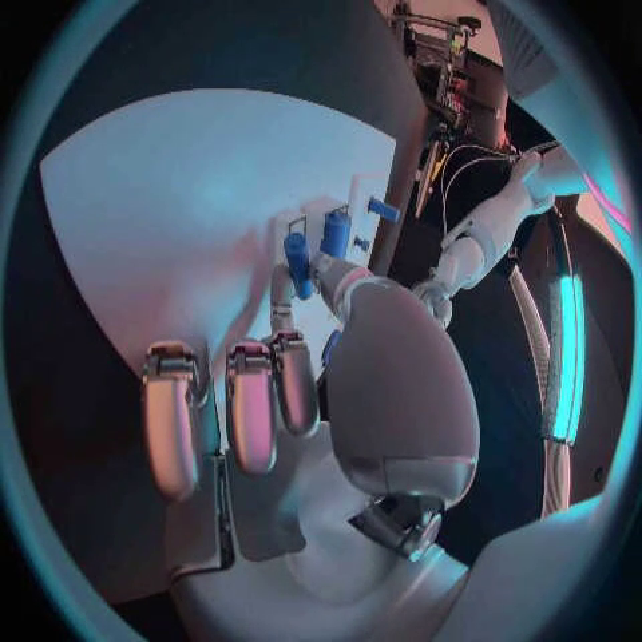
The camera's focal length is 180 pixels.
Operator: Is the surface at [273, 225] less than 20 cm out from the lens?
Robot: yes
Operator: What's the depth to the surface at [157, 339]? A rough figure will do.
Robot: 7 cm or so.
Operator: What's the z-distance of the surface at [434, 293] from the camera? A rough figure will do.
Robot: Approximately 34 cm.
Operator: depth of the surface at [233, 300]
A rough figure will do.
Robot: 11 cm.
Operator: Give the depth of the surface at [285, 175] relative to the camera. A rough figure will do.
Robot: Estimated at 11 cm.
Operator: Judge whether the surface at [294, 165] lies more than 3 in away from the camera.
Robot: yes
